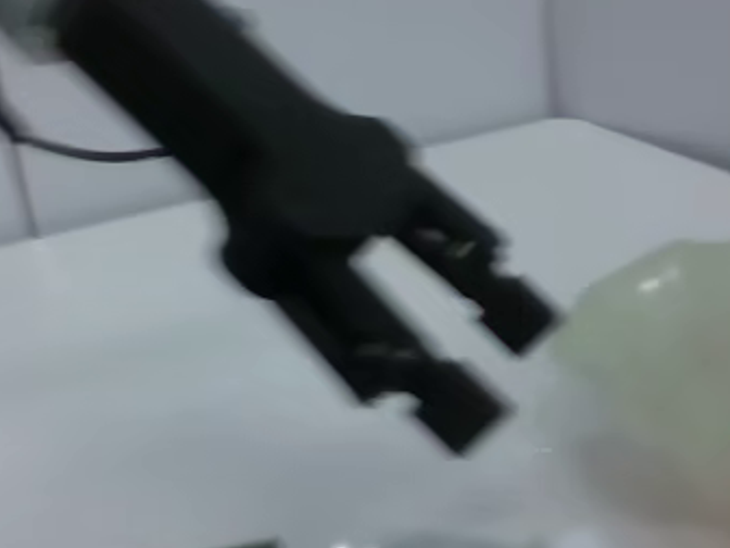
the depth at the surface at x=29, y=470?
563 millimeters
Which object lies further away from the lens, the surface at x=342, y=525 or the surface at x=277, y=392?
the surface at x=277, y=392
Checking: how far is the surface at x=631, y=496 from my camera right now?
492 millimeters
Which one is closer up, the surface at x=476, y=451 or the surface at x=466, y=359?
the surface at x=476, y=451
